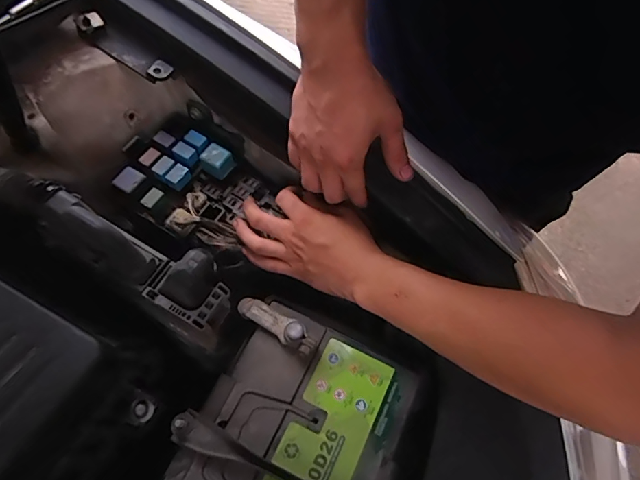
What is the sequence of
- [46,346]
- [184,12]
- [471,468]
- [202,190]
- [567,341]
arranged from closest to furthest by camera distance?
[567,341] → [46,346] → [471,468] → [184,12] → [202,190]

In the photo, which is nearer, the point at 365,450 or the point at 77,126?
the point at 365,450

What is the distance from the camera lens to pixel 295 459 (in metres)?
0.388

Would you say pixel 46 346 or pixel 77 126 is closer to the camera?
pixel 46 346

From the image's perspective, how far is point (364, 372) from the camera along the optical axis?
0.421m

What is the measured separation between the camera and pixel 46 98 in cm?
41.7

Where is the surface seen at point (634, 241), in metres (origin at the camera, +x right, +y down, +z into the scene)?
(0.906, 0.003, 1.273)

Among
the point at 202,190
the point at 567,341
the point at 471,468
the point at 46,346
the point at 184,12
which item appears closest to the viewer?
the point at 567,341

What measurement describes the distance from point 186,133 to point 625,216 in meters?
1.347

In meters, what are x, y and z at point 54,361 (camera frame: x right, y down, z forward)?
(-0.197, 0.090, 0.328)

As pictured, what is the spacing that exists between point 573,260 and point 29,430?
146.8 centimetres

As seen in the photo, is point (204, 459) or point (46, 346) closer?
point (46, 346)

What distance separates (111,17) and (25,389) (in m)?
0.370

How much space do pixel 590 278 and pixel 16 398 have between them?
1417mm

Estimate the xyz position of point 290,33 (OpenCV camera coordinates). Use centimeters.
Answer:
(-12.0, -83.7, 179.3)

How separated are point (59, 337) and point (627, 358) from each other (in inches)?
14.76

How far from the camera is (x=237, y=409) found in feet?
1.320

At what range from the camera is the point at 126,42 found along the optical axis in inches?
18.31

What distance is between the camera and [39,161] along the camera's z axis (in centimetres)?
41.2

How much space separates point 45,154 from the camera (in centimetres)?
41.4

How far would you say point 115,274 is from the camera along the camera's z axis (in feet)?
1.258

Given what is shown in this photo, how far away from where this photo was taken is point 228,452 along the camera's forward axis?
384mm

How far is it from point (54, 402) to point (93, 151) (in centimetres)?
26.4
